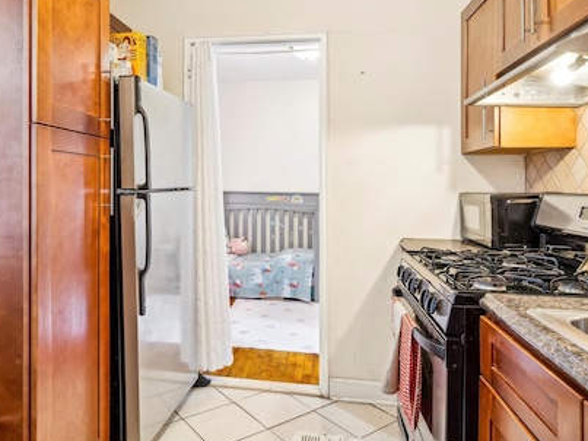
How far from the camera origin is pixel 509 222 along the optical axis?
2062 mm

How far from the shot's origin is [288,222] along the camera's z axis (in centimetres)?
488

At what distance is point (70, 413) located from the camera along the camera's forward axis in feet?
5.03

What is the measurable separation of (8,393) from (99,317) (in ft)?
1.49

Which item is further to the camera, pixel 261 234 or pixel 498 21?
pixel 261 234

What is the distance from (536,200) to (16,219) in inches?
81.5

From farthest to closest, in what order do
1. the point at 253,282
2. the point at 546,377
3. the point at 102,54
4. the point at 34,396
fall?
1. the point at 253,282
2. the point at 102,54
3. the point at 34,396
4. the point at 546,377

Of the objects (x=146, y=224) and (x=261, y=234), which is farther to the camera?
(x=261, y=234)

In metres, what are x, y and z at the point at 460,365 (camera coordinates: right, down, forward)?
(0.47, 0.41, 1.36)

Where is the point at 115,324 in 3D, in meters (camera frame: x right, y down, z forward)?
(-0.76, 0.44, 1.82)

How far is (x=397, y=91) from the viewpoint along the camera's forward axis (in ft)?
8.07

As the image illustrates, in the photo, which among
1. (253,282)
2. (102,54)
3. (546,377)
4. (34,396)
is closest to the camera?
(546,377)

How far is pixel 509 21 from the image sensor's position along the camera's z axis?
68.4 inches

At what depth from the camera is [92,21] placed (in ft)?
5.09

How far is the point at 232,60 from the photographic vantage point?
13.5ft

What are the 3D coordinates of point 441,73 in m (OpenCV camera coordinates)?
(0.80, -0.82, 2.44)

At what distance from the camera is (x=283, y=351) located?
3.18m

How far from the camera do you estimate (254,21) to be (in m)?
2.46

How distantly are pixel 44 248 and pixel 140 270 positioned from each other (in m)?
0.52

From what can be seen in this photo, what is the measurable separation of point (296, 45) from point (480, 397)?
2017 millimetres

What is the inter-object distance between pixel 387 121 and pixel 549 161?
0.80m

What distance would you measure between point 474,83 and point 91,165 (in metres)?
1.84

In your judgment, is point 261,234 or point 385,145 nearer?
point 385,145
